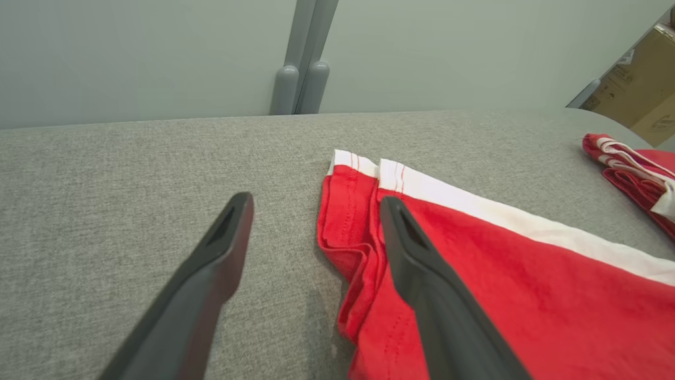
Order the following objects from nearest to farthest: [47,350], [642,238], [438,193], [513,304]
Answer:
[47,350], [513,304], [438,193], [642,238]

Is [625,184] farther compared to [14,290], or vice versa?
[625,184]

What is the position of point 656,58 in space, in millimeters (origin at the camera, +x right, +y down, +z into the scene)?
(776, -321, 809)

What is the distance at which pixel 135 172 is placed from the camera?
141mm

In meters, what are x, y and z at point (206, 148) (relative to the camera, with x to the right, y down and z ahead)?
(-0.071, -0.023, 0.170)

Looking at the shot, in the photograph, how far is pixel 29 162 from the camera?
0.124 meters

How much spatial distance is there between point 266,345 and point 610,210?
0.931ft

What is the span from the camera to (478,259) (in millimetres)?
178

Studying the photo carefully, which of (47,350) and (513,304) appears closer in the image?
(47,350)

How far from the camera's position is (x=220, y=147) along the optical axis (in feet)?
0.579

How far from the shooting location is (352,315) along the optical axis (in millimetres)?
135

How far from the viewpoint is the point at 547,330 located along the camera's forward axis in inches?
6.40

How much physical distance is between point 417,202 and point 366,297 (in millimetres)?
70

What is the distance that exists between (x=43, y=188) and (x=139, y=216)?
0.134 feet

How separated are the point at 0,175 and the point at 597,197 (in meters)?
0.382

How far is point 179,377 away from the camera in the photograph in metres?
0.058

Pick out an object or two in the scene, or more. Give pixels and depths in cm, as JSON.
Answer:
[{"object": "cardboard box", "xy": [655, 87], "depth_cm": 81.6}, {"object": "shorts", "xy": [543, 304], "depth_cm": 17.2}, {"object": "jersey", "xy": [660, 185], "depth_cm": 26.9}]

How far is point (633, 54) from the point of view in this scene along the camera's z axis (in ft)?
2.769
